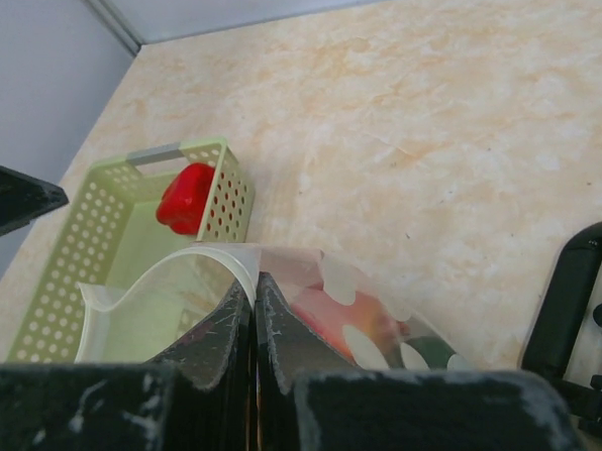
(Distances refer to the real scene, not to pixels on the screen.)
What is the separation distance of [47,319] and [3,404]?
50.4 cm

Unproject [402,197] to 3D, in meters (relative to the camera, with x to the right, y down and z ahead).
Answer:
(0.096, -0.027, 0.425)

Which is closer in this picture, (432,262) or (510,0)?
(432,262)

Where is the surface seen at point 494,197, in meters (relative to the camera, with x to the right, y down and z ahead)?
(0.166, -0.024, 0.390)

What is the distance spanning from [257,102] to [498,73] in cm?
29.0

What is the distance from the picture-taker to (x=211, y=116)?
610mm

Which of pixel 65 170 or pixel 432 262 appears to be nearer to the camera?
pixel 432 262

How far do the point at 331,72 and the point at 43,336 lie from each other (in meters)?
0.458

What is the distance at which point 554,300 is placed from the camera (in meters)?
0.317

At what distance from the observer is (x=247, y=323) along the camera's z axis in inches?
4.09

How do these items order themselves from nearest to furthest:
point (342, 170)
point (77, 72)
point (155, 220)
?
point (342, 170), point (155, 220), point (77, 72)

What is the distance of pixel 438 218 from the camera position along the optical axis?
40.0cm

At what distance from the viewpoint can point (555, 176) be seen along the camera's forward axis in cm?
37.8

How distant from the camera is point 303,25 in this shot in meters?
0.630

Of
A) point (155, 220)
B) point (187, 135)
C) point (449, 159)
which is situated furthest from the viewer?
point (187, 135)

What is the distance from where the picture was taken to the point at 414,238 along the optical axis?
0.399 meters

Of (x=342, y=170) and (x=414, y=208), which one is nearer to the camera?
(x=414, y=208)

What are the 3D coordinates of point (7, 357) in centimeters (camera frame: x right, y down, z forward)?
(-30.0, 13.6, 42.2)

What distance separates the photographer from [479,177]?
405mm

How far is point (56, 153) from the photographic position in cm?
73.9

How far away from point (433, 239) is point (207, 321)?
323mm

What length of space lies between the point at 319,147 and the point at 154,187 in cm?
21.1

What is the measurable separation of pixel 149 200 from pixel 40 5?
42.8 cm
